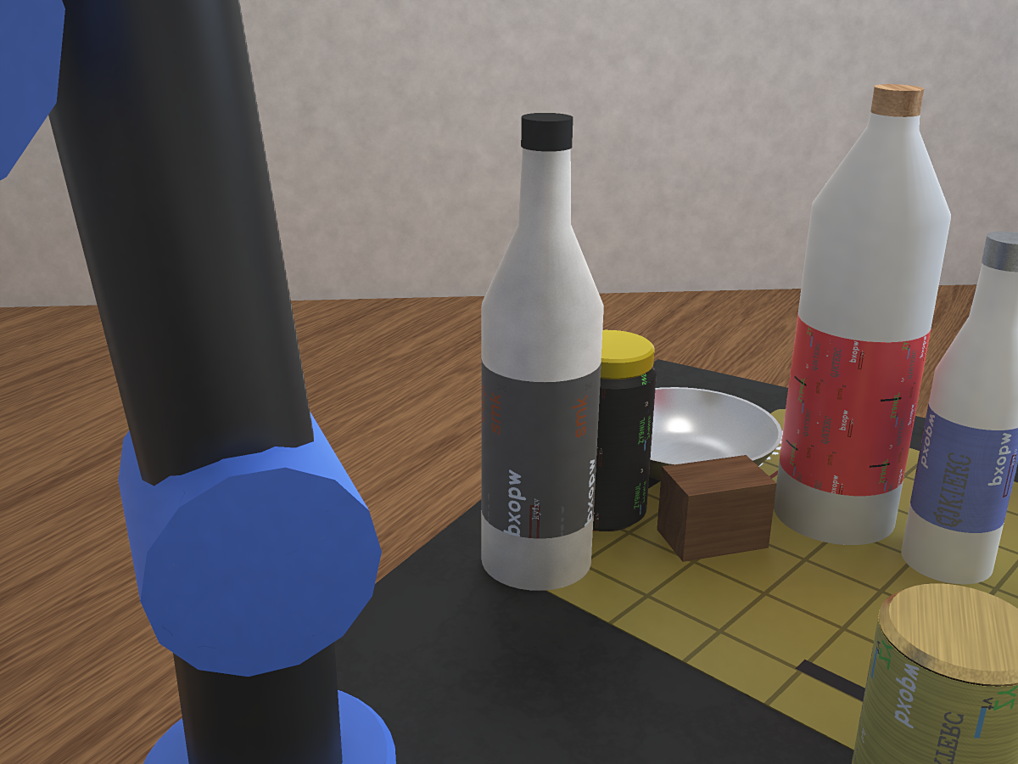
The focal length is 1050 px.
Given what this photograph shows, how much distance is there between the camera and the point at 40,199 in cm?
333.3

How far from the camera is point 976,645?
47.1cm

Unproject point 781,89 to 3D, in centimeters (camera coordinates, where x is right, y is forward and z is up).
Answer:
(89.0, 343.8, 95.4)

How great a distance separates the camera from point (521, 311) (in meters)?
0.62

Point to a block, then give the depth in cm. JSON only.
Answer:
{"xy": [715, 508], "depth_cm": 71.9}

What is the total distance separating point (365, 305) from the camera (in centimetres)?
351.5

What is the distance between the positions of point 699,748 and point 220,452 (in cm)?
31.8

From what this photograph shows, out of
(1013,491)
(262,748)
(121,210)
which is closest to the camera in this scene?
(121,210)

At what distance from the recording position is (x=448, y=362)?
3.07m

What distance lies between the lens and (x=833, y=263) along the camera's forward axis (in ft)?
2.25

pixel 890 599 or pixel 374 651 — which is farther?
pixel 374 651

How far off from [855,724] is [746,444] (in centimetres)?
31.5

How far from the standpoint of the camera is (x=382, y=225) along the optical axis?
3.48 m

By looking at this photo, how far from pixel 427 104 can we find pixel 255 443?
121.10 inches

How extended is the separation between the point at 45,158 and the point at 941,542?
3213 mm

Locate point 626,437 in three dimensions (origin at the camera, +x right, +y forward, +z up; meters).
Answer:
(0.081, 0.729, -0.038)

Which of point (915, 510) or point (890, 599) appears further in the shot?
point (915, 510)

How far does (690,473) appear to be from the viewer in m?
0.74
